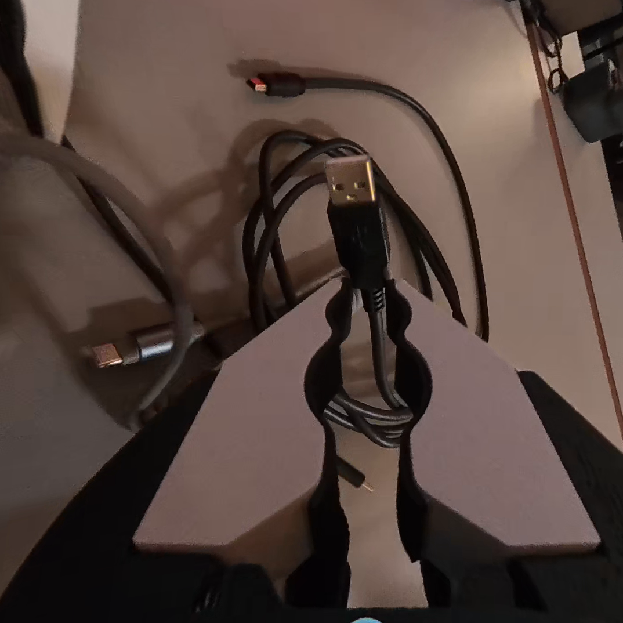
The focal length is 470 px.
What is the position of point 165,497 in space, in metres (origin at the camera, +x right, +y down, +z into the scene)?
(-0.021, 0.028, 0.074)

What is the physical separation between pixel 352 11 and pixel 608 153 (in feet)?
6.676

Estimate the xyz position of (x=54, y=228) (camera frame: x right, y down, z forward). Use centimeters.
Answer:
(-7.9, -2.6, 16.3)

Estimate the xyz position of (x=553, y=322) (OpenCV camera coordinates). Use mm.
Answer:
(223, 11, 396)

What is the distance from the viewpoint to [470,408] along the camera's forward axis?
0.271ft

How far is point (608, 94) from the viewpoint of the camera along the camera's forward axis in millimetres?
458

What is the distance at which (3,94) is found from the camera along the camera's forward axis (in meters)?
0.161

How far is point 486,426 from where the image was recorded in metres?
0.079

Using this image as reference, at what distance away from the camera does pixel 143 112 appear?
0.616 ft

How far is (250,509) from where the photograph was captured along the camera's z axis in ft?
0.229

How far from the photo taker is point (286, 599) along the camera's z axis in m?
0.189

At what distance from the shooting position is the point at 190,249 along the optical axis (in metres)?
0.191

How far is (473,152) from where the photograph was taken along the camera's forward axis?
0.346 metres
